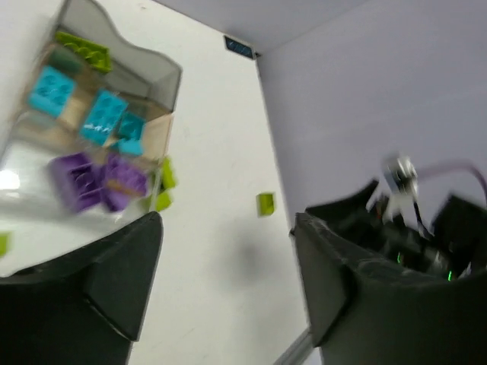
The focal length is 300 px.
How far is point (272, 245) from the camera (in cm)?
65.1
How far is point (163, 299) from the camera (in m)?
0.422
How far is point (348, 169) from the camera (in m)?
0.688
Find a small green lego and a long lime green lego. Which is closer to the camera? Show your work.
Small green lego: at (266, 205), depth ≈ 63.4 cm
Long lime green lego: at (95, 53), depth ≈ 37.7 cm
Comparison: 37.7 < 63.4
Closer to the camera: long lime green lego
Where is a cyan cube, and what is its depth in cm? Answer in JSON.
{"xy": [49, 95], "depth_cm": 31.3}
